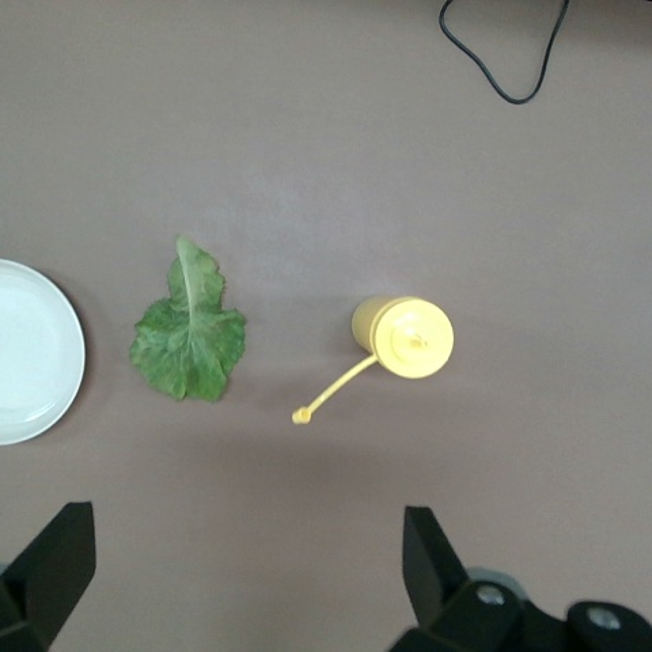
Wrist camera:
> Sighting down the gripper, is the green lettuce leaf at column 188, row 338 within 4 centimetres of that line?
no
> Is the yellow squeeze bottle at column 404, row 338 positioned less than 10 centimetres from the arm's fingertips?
no
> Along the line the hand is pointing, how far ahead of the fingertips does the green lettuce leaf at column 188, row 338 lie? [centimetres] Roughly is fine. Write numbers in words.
forty centimetres
